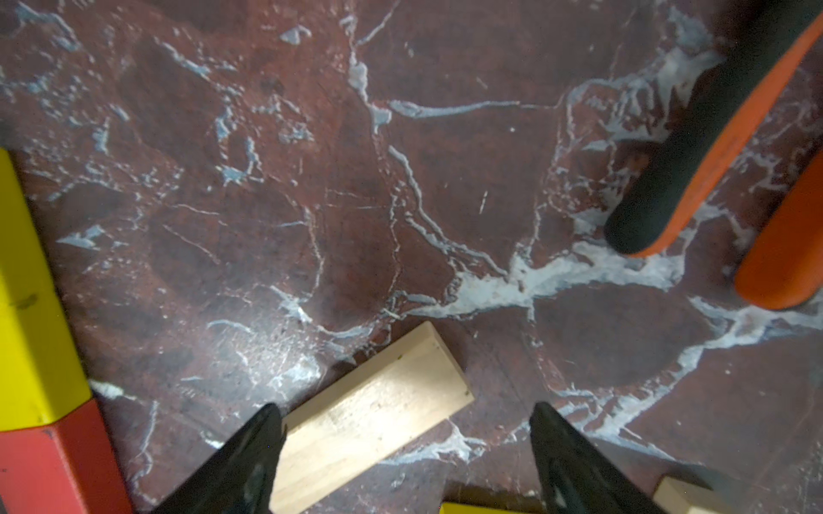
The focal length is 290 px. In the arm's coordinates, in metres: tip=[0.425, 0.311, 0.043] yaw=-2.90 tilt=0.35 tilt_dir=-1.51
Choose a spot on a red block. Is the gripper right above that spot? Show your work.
Red block: at (87, 482)
Going straight down, the gripper lands at: (404, 396)
Gap right in the picture ≈ -0.120 m
Gap up in the picture ≈ -0.034 m
Picture right, in the arm's axes = (cos(yaw), sin(yaw)) = (cos(-2.90), sin(-2.90)) = (-0.971, -0.239)
Picture up, in the arm's axes = (-sin(yaw), cos(yaw)) = (0.239, -0.971)
Move = gap right · picture right + gap up · picture up = -0.120 · (-0.971, -0.239) + (-0.034) · (0.239, -0.971) = (0.108, 0.062) m
Goal = tip + move = (0.425, 0.311) + (0.108, 0.062) = (0.533, 0.373) m
Distance to move = √(0.108² + 0.062²) = 0.125 m
Lined up (within 0.02 m)? 0.125 ≥ 0.02, so no
